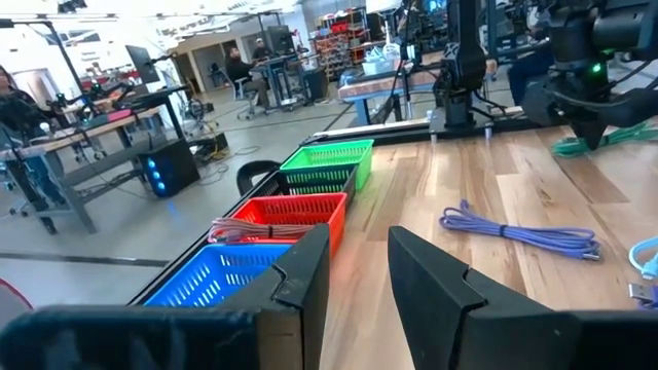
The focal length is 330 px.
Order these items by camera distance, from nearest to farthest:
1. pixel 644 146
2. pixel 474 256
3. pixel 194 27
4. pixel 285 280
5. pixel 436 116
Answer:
pixel 285 280 → pixel 474 256 → pixel 644 146 → pixel 436 116 → pixel 194 27

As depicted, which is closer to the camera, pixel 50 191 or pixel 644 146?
pixel 644 146

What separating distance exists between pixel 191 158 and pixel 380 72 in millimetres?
2806

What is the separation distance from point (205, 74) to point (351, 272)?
5.576m

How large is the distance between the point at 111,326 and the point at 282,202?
46.9cm

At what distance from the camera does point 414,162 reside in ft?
2.159

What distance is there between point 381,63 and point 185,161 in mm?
2792

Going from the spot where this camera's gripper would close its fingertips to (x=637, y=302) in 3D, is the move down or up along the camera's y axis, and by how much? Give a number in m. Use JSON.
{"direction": "down", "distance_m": 0.075}

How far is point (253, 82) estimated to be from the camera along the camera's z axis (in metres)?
5.342

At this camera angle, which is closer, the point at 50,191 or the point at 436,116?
the point at 436,116

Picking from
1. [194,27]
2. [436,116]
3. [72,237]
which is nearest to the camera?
[436,116]

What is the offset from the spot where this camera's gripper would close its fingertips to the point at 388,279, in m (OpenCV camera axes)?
(0.052, 0.081, 0.255)

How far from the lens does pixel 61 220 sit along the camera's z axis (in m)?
3.712

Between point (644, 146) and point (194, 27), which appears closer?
point (644, 146)

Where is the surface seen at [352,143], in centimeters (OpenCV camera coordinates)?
(4.3, -9.1, 68.6)

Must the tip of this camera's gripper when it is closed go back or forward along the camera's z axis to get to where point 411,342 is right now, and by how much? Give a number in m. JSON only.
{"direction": "back", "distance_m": 0.024}

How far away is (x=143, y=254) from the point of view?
8.638 ft

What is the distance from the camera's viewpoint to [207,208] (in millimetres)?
3150

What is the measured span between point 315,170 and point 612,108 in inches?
17.45

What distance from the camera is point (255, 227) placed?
40.6 cm

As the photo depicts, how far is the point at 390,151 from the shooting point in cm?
75.4

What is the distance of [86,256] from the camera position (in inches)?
110.05

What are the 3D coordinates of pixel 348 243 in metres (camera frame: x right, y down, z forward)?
(0.023, 0.075, 0.448)

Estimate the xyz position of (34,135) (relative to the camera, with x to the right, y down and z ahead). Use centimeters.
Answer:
(-273.4, -48.3, 303.3)

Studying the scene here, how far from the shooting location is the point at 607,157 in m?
0.506

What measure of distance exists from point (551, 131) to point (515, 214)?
0.332 m

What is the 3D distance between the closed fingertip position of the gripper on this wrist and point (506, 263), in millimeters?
292
